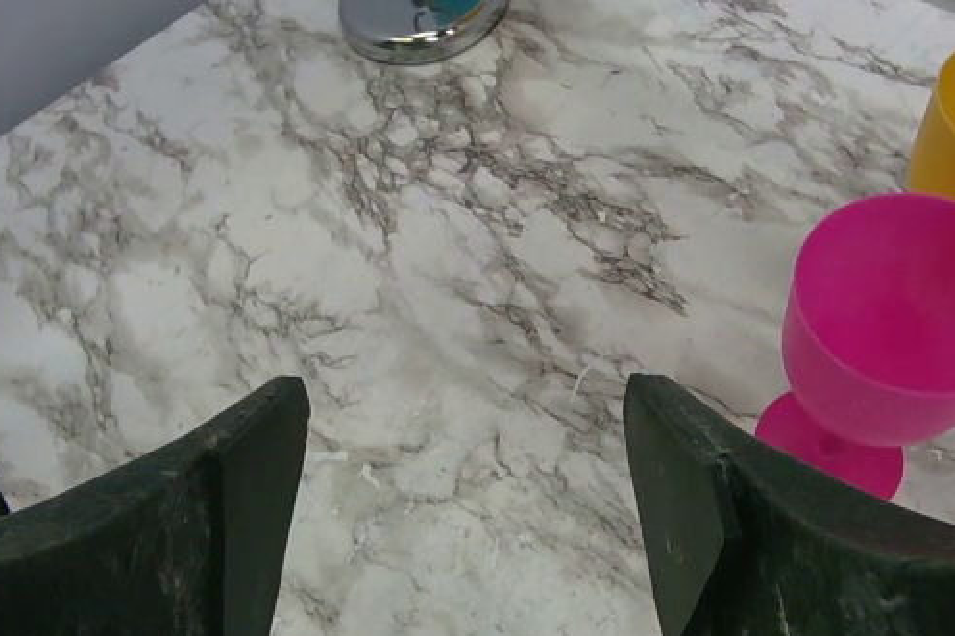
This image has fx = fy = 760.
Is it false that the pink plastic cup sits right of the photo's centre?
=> No.
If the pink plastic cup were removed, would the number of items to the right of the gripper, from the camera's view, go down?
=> Yes.
